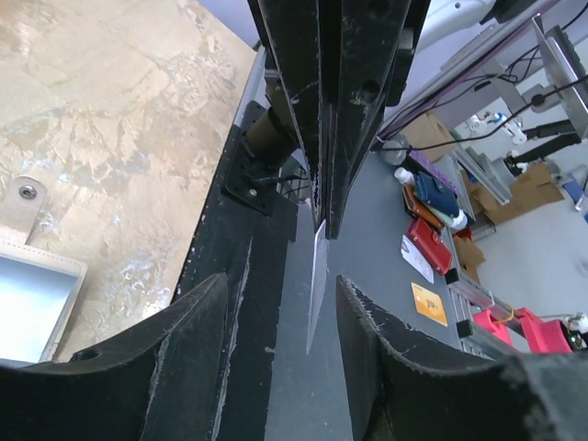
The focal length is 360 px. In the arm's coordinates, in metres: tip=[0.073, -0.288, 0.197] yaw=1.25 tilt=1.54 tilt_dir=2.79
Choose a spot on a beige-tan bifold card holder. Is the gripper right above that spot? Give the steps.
Beige-tan bifold card holder: pixel (41, 280)
Spot straight below the gripper: (127, 381)
Gap right in the picture ≈ -0.077 m
Gap up in the picture ≈ 0.043 m
Picture right, in the arm's axes = (cos(yaw), sin(yaw)) = (cos(1.25), sin(1.25)) = (0.315, 0.949)
Picture up, in the arm's axes = (-sin(yaw), cos(yaw)) = (-0.949, 0.315)
Move = gap right × picture right + gap up × picture up = -0.077 × (0.315, 0.949) + 0.043 × (-0.949, 0.315) = (-0.065, -0.060) m
Target = tip + move = (0.073, -0.288) + (-0.065, -0.060) = (0.008, -0.348) m
Distance to move = √((-0.065)² + (-0.060)²) = 0.088 m
Lined up (within 0.02 m)? 0.088 ≥ 0.02, so no
